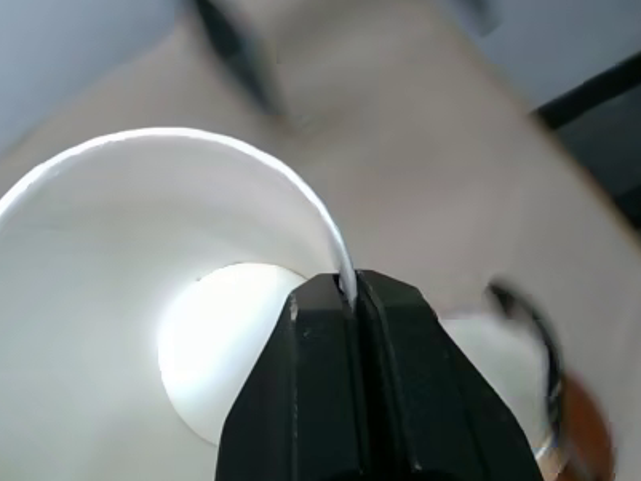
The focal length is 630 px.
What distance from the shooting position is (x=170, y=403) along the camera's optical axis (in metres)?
0.15

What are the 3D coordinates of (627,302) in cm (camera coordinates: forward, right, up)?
(35.0, 16.5, -3.4)

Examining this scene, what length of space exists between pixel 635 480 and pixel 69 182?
309mm

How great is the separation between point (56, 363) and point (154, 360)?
0.03m

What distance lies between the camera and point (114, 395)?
13.6cm

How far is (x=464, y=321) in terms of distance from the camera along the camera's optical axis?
26.7 centimetres

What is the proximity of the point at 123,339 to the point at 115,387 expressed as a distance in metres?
0.01

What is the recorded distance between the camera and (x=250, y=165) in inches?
4.01

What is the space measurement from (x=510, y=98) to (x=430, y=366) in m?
0.41

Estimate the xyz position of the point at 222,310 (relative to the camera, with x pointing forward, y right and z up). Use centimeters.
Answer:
(14.6, -2.3, -1.6)

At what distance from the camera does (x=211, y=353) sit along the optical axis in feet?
0.48

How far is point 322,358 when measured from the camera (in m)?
0.07

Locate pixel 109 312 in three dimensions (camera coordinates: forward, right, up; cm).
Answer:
(13.6, -4.6, -1.6)

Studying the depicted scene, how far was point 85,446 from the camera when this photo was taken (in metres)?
0.12

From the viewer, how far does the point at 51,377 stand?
0.402 feet

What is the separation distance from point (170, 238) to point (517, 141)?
1.113 ft

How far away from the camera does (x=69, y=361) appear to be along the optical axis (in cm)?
12.8
